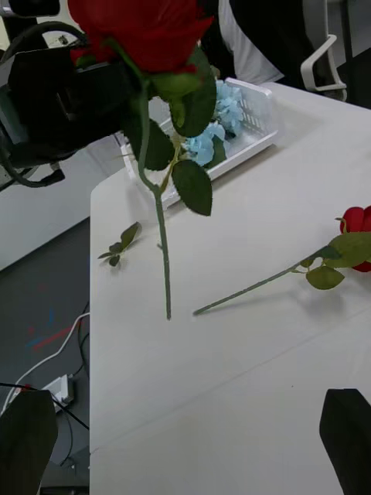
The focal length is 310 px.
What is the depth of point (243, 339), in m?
0.42
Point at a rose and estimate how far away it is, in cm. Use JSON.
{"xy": [151, 35], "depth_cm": 16.1}
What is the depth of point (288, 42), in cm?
111.4
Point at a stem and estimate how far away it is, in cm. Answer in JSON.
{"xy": [294, 267], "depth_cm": 43.5}
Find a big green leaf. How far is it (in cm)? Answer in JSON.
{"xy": [193, 186], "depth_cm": 26.0}
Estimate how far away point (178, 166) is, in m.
0.25
